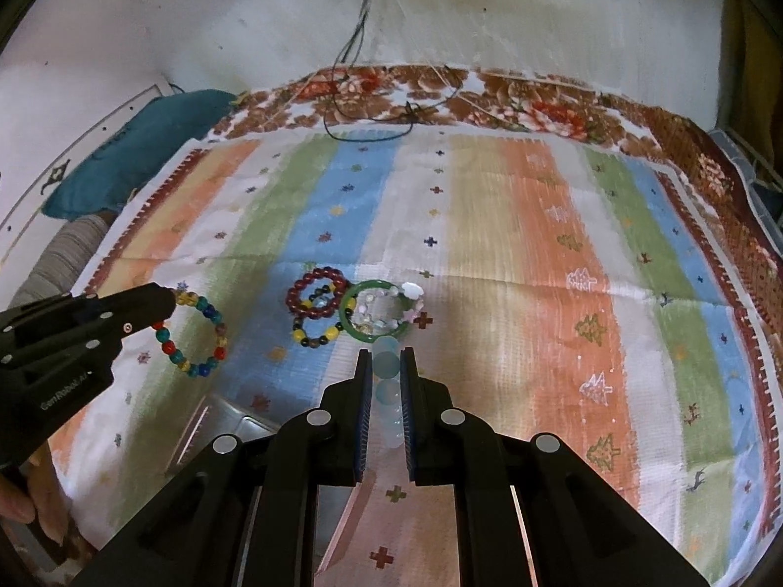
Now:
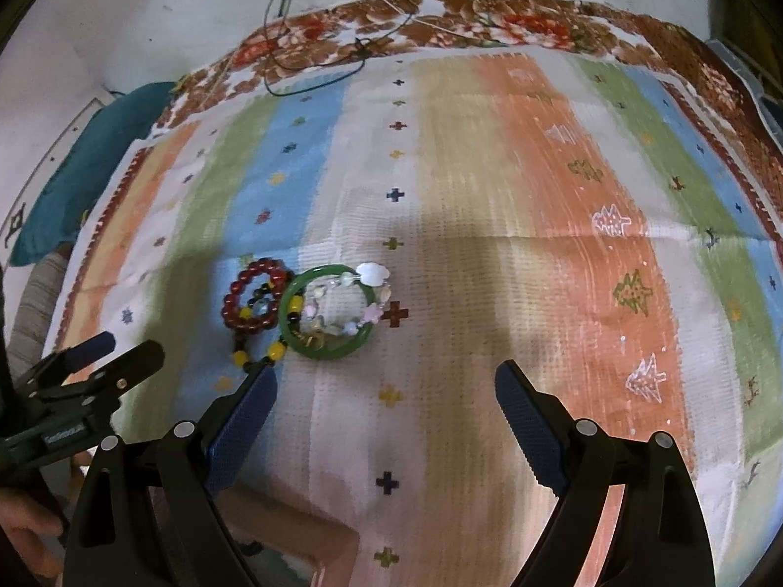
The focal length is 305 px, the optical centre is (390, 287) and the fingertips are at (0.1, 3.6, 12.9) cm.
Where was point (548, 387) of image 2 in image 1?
[522, 381]
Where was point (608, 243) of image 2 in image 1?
[576, 294]
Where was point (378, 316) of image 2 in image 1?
[413, 318]
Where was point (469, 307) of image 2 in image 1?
[474, 321]
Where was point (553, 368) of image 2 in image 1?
[526, 369]
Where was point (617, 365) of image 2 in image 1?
[574, 374]
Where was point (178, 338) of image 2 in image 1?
[240, 313]
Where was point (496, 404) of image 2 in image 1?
[485, 385]
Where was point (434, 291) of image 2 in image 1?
[451, 308]
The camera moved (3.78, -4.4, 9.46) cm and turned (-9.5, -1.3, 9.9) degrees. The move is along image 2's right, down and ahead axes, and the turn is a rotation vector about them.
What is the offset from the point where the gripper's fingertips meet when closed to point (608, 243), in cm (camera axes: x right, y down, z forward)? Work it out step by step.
Same point in image 1: (576, 294)
Lens distortion: too large to triangulate
Estimated depth ~ 20.3 cm
Right of the camera ~ 17.9 cm
Down from the camera ~ -3.6 cm
From the fingertips = (right, down, depth) - fingertips = (17.9, -3.6, 20.3) - (0.1, 3.6, 12.9) = (17.8, -7.2, 7.4) cm
Between the fingers? no
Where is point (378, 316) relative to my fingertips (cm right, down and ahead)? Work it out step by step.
Same point in image 1: (413, 318)
Lens distortion: small
With the camera's turn undone = (413, 318) rotated by (9.5, 1.3, -9.9) degrees = (421, 263)
Parallax in y = 263 - 316 = -53 px
Pixels from centre = 263 - 287 = -24 px
Depth = (focal length * move down - pixels from centre * move ahead) / parallax = (305 * (-4.4) - (-24) * 9.46) / (-53) = (-1342 - (-227.04)) / (-53) = -1114.96 / (-53) = 21.0 cm
Right of the camera = (x - centre x) * depth / focal length = (378 - 390) * 21.0 / 305 = -0.8 cm
Down from the camera = (y - centre y) * depth / focal length = (316 - 287) * 21.0 / 305 = 2.0 cm
From the fingertips = (right, down, depth) - fingertips = (-0.8, 2.0, 21.0) - (0.1, 3.6, 12.9) = (-0.9, -1.6, 8.1) cm
Between the fingers? no
